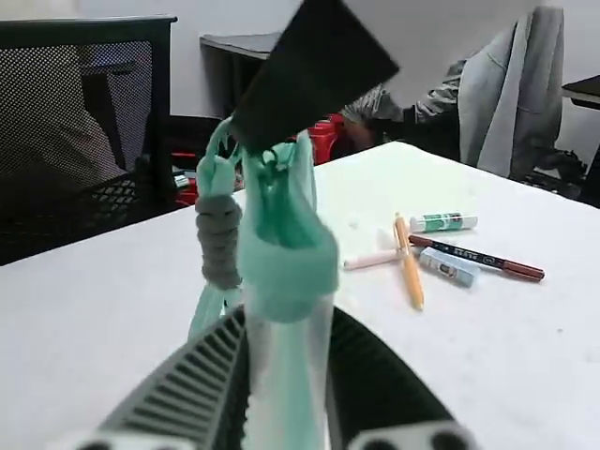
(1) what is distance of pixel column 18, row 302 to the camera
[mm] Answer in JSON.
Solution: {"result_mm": 406}
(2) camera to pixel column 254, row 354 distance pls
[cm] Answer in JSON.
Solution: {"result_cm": 10.9}
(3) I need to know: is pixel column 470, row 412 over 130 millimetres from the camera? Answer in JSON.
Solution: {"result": true}
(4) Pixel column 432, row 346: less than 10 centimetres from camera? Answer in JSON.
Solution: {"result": false}
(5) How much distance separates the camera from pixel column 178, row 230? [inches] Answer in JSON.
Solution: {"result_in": 20.0}
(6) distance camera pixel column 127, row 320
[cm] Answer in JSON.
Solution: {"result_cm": 37.7}
